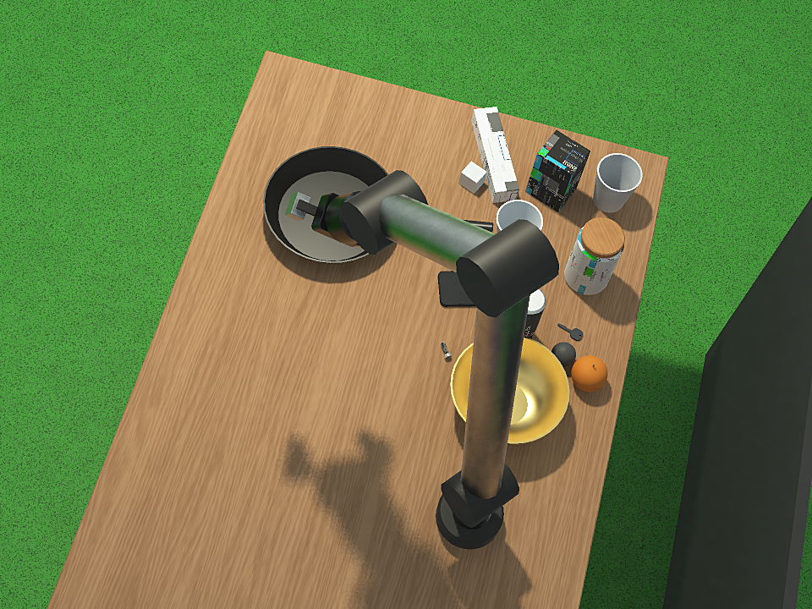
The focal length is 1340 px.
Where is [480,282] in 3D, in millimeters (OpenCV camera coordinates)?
(85, -25, 1525)

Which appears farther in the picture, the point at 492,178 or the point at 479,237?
the point at 492,178

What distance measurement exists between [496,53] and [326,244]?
1.321m

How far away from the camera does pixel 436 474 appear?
7.204ft

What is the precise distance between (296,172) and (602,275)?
57.7 centimetres

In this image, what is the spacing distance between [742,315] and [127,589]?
1461 mm

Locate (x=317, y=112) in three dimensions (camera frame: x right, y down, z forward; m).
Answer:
(-0.165, -0.357, 2.503)

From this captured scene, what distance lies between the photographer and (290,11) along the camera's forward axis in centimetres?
351.5

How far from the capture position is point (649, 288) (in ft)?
10.587

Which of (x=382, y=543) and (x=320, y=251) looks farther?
(x=320, y=251)

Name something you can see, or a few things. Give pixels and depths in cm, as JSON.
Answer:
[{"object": "jar", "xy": [595, 255], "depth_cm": 225.7}, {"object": "ball", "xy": [564, 353], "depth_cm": 227.2}]

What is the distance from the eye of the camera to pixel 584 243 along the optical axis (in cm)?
225.6

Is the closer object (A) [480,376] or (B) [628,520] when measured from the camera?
(A) [480,376]

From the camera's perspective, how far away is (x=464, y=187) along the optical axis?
2455 mm

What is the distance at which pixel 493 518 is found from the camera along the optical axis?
2.134 meters

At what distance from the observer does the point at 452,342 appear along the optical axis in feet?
7.576

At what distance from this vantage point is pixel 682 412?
308.4 cm

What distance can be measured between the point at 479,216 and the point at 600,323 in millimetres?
294
